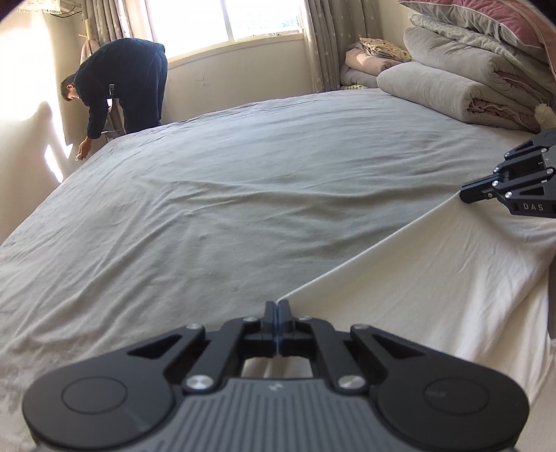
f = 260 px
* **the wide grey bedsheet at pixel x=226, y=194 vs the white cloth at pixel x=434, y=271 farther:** wide grey bedsheet
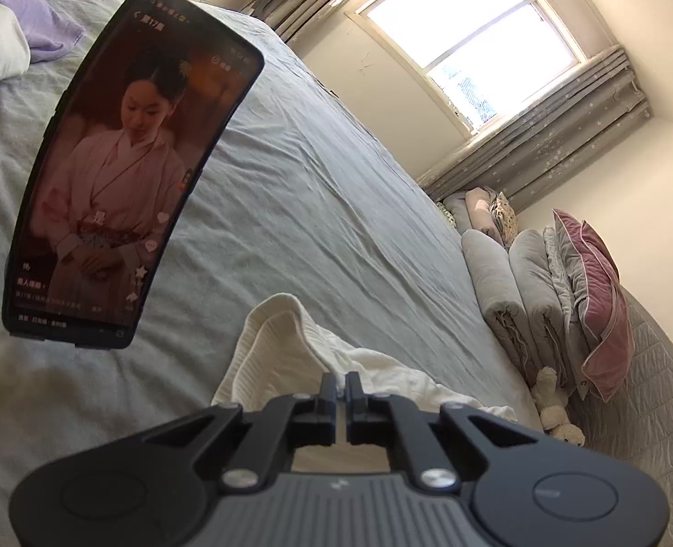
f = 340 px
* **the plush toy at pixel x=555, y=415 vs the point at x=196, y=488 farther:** plush toy at pixel x=555, y=415
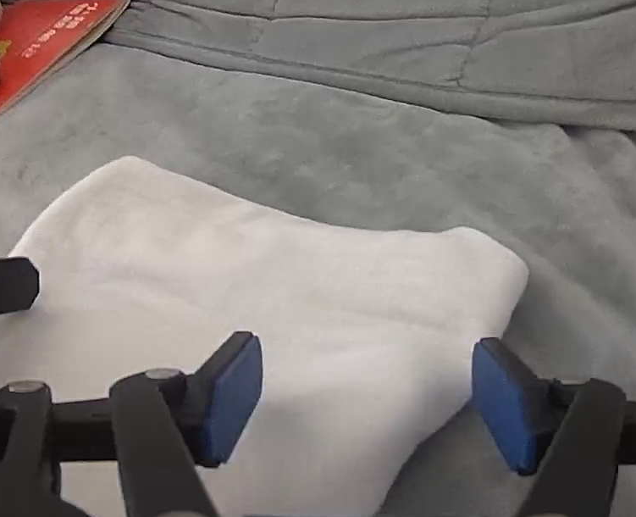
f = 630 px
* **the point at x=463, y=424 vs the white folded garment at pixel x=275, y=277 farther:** white folded garment at pixel x=275, y=277
